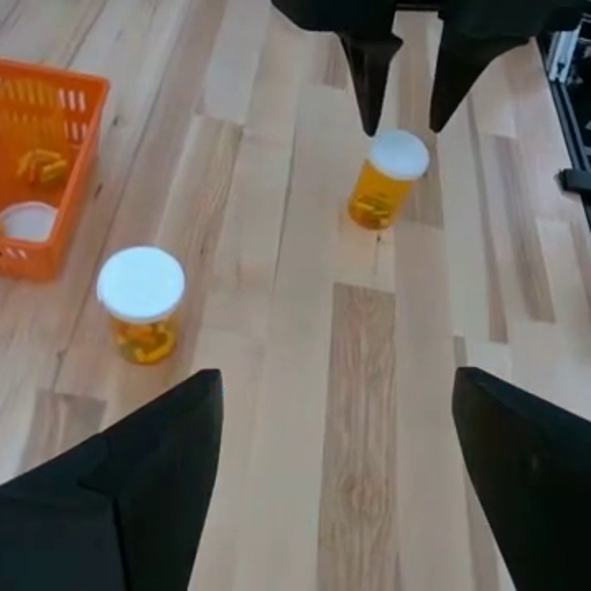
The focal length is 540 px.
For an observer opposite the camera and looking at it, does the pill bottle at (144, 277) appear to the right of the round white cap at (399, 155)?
yes
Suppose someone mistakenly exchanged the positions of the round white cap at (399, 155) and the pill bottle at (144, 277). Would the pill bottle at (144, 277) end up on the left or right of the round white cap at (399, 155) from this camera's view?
right
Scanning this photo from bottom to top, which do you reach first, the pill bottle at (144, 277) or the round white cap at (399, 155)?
the pill bottle
